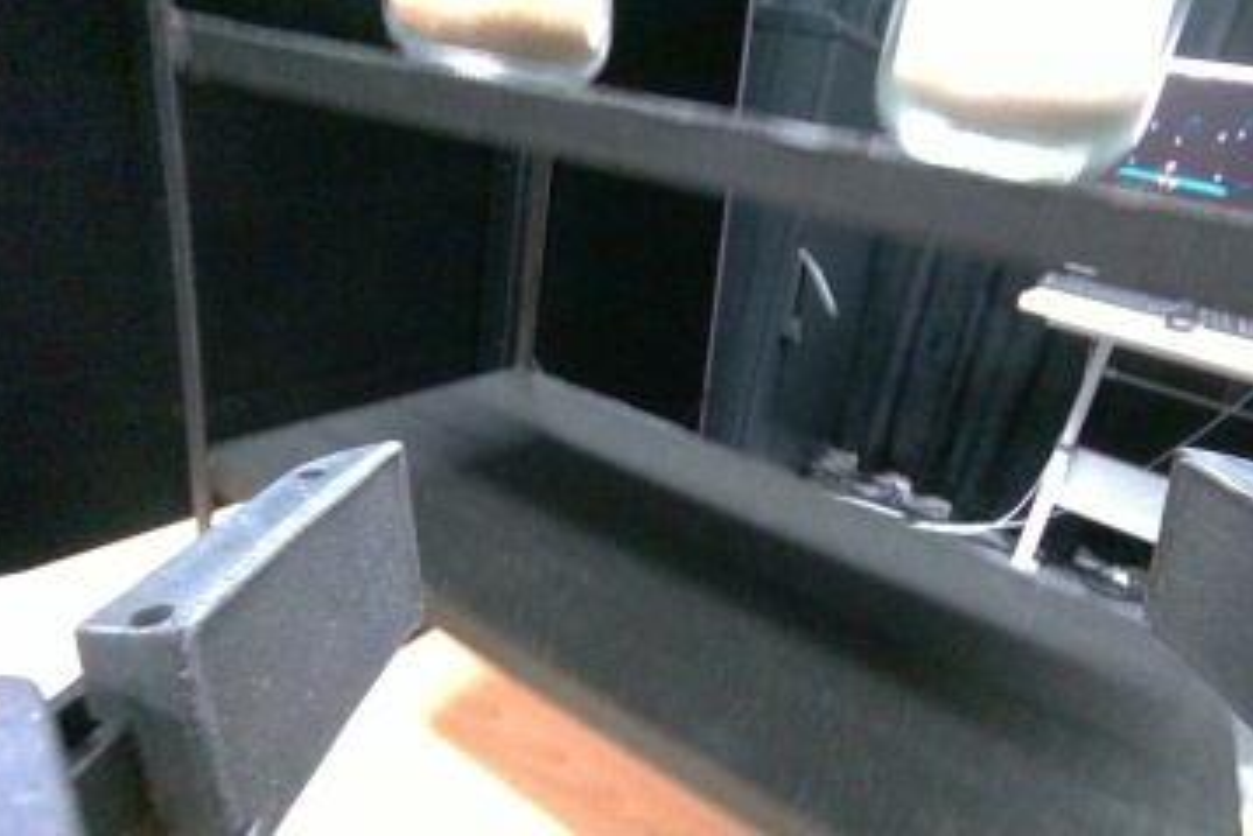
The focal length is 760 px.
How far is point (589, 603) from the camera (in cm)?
24.5
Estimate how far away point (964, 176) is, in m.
0.132
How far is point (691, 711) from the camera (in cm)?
20.8
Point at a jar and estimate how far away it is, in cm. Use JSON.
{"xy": [505, 40], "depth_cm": 19.2}
